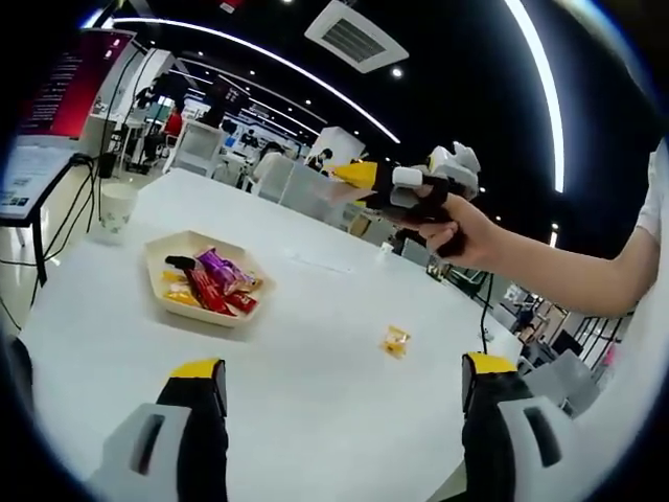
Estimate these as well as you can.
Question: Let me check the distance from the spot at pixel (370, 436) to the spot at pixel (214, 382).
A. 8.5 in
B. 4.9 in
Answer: A

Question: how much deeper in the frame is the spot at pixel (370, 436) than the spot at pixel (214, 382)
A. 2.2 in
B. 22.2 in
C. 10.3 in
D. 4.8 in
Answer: D

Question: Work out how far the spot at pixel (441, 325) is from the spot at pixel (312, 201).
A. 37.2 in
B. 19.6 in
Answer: A

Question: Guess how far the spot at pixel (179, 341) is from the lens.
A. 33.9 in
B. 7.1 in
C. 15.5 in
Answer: B

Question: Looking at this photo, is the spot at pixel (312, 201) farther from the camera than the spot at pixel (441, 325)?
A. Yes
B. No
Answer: A

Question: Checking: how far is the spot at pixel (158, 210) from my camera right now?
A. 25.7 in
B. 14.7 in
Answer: B

